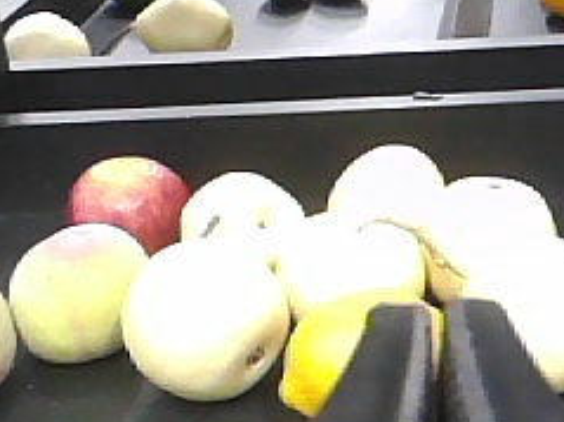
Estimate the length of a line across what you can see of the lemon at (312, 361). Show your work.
True size ≈ 6.0 cm
Edge pixels: (290, 407), (346, 295)
Size in pixels = sqrt((346 - 290)^2 + (407 - 295)^2) = 125 px
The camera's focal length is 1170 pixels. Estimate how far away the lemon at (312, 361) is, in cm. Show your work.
Depth = focal length * true size / size in pixels = 1170 * 6.0 / 125 = 56.2 cm
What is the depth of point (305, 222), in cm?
66.7
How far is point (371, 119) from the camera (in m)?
0.82
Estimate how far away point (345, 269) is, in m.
0.62
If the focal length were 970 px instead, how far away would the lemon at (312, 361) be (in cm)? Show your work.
Depth = focal length * true size / size in pixels = 970 * 6.0 / 125 = 46.6 cm
